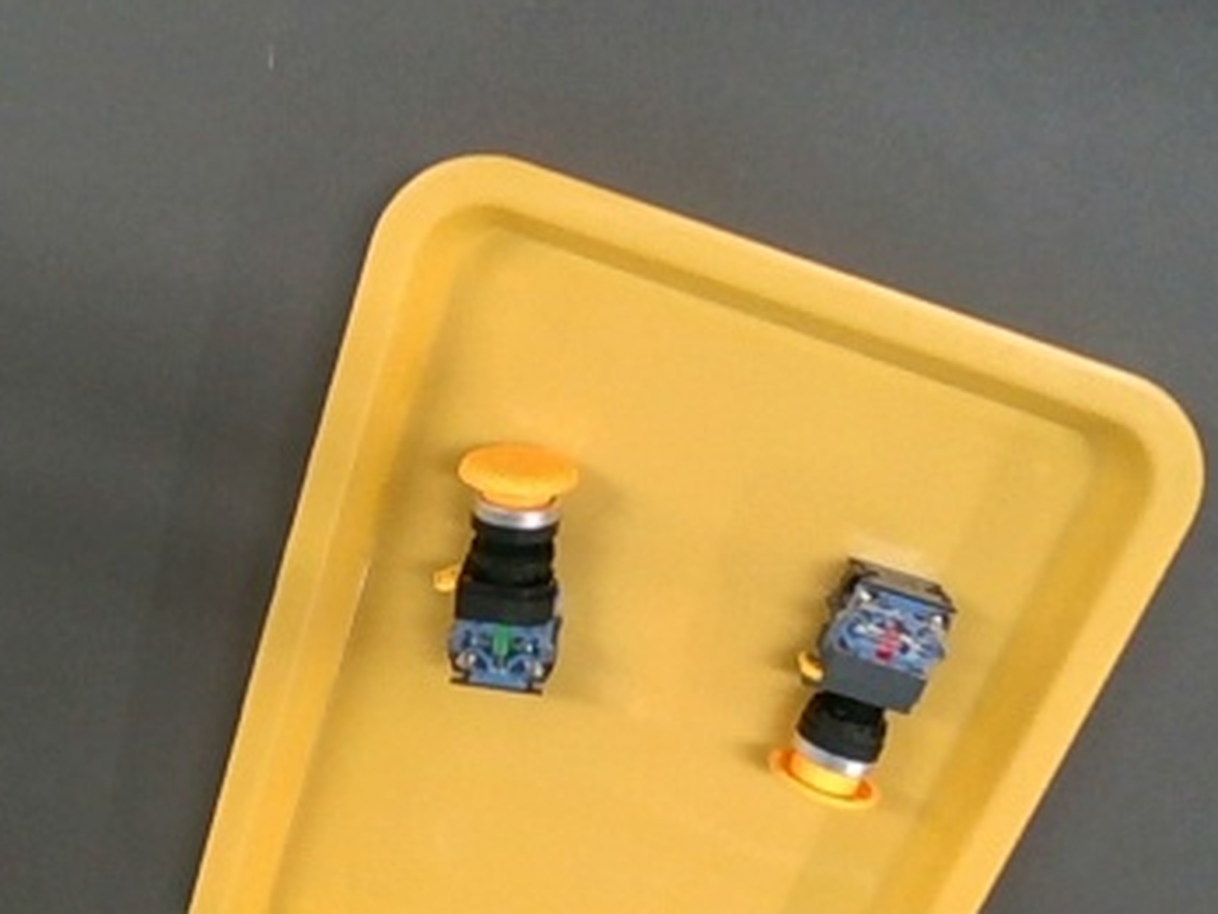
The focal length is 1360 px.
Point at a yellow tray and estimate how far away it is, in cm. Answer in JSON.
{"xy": [558, 901], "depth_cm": 52.2}
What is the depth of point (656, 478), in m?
0.458
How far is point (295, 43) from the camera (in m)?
0.428
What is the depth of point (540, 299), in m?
0.442
